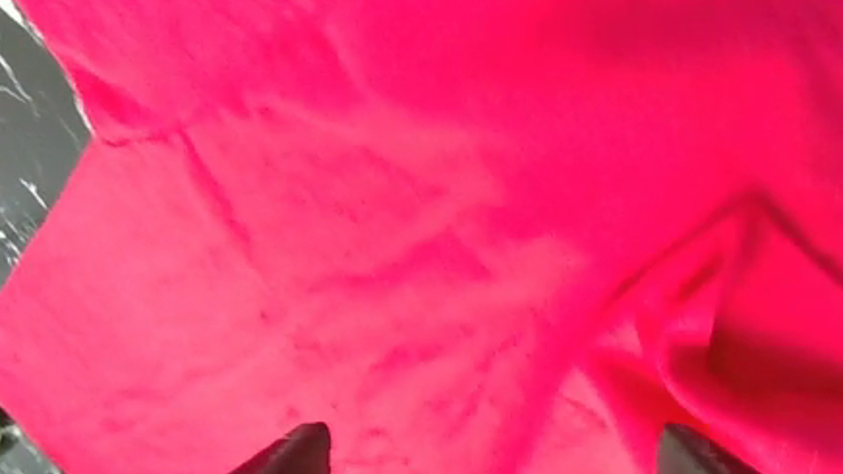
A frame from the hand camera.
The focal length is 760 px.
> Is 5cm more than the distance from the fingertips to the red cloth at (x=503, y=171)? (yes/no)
no
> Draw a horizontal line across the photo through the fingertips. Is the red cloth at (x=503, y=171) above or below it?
above
